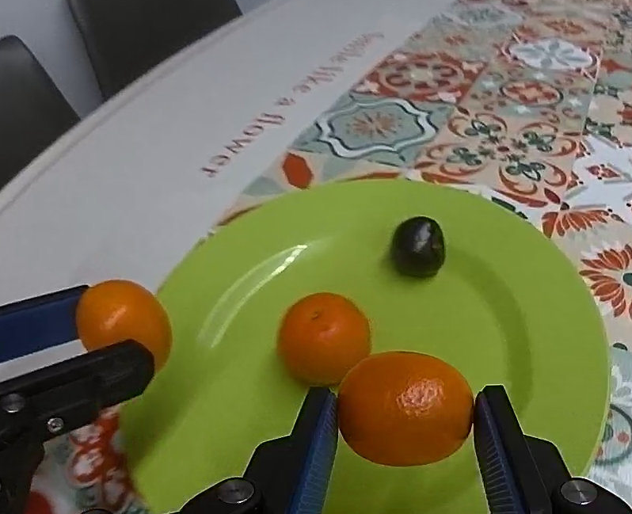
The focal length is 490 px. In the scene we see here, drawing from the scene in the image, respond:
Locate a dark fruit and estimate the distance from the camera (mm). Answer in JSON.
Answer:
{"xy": [418, 246], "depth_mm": 228}

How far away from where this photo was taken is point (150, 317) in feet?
0.496

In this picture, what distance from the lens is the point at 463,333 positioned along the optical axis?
0.692 ft

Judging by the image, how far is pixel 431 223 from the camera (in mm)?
230

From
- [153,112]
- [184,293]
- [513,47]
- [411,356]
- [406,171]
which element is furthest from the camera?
[153,112]

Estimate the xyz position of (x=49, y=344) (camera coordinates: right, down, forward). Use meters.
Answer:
(-0.097, 0.030, 0.154)

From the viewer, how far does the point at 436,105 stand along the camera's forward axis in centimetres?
36.4

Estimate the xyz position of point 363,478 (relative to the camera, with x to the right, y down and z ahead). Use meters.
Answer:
(0.016, 0.087, 0.177)

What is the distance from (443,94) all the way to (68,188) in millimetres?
338

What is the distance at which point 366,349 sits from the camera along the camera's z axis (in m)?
0.198

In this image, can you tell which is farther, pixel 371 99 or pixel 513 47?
pixel 513 47

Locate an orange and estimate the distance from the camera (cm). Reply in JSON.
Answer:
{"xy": [405, 407], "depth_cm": 11.2}

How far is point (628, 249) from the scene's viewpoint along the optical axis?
0.751 ft

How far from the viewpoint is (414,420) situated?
112 mm

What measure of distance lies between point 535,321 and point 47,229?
14.44 inches

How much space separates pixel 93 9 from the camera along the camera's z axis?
2.722 feet

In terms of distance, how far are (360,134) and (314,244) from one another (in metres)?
0.127

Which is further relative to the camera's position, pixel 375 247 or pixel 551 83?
pixel 551 83

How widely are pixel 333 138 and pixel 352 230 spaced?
0.394 ft
